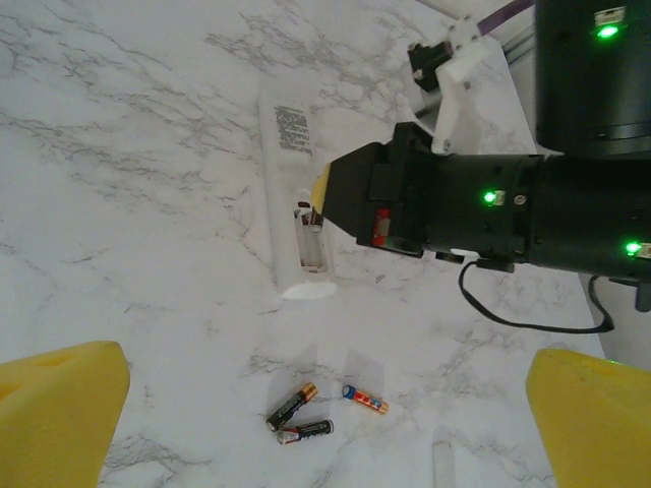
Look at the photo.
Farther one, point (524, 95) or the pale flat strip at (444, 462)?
point (524, 95)

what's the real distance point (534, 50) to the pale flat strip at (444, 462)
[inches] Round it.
13 in

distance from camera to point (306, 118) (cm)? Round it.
36 cm

